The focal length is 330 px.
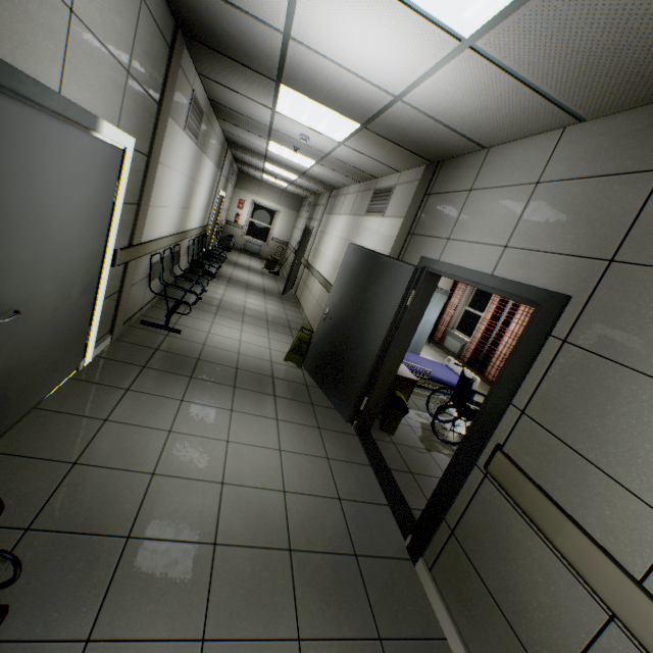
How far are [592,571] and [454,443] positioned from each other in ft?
10.4

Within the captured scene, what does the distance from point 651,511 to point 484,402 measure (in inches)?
39.5

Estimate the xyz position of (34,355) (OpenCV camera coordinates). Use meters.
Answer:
(-2.05, 0.20, 2.29)

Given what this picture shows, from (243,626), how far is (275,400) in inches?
93.0

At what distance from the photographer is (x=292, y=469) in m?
2.95

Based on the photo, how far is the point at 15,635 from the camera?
1393 millimetres

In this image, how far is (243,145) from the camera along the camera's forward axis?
7.69 m

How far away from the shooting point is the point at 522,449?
6.38 feet

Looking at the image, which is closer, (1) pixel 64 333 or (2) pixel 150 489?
(2) pixel 150 489

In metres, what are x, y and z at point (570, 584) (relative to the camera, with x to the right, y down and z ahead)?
(1.15, 1.22, 1.54)

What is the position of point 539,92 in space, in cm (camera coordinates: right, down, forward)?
(135, -148, 207)

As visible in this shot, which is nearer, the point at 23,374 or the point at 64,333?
the point at 23,374

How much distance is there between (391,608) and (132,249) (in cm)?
390

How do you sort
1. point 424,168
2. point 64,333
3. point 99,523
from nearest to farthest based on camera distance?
point 99,523
point 64,333
point 424,168

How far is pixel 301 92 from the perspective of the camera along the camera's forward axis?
343 cm

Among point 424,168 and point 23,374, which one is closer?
point 23,374

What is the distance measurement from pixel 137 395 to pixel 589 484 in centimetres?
345

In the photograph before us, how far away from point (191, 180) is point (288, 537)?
18.1 ft

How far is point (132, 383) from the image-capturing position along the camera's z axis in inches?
129

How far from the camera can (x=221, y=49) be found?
3154 mm

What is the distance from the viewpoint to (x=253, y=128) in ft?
18.7

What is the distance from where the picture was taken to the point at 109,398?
9.68ft

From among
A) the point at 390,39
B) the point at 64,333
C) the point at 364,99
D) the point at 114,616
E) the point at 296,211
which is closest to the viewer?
the point at 114,616
